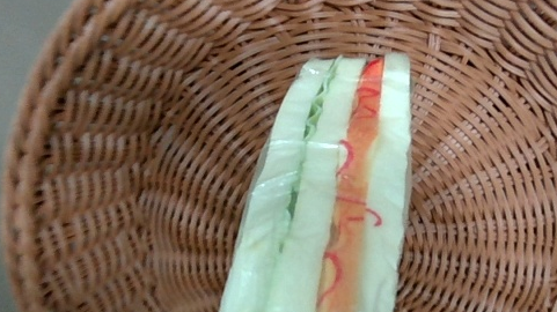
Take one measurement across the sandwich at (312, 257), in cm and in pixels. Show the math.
Actual span ≈ 5.2 cm
Endpoints: (236, 243), (398, 273)
Apparent span = √((398 - 236)² + (273 - 243)²) = 165 px
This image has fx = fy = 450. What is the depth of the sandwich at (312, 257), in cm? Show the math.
Depth = focal length · actual span / apparent span = 450 · 5.2 / 165 = 14.2 cm
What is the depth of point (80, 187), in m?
0.207
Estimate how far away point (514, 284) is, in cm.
22.7
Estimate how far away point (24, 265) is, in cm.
19.2
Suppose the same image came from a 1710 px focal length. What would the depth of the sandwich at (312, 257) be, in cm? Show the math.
Depth = focal length · actual span / apparent span = 1710 · 5.2 / 165 = 53.9 cm
